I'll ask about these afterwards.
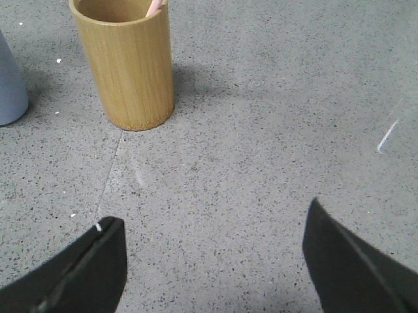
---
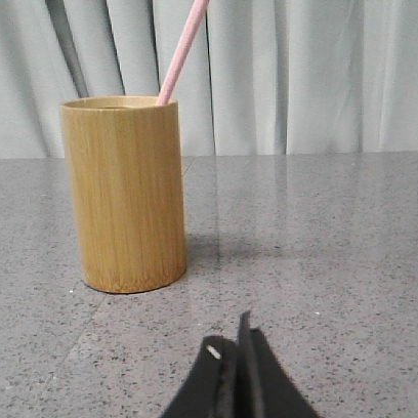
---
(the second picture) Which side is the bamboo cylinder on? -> Left.
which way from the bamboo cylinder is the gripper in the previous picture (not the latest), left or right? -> Right.
